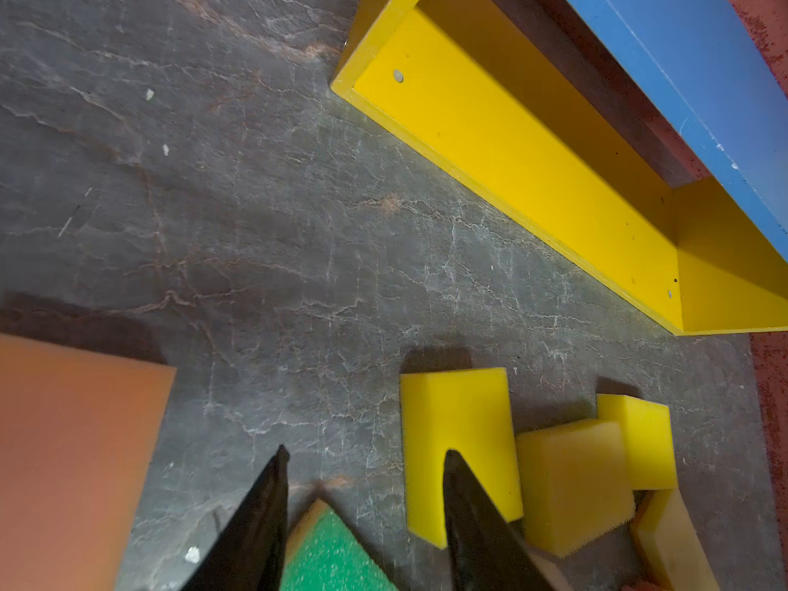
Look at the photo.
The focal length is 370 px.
**If the gripper's lateral error is its position minus the coarse yellow sponge located at x=576, y=490's, with leftward positive in the camera view, is that error negative or positive?**
positive

**A stop to keep the coarse yellow sponge located at x=576, y=490 from being shoved away by the gripper should go on which side of the coarse yellow sponge located at x=576, y=490, left or right, in the camera's view?**
right

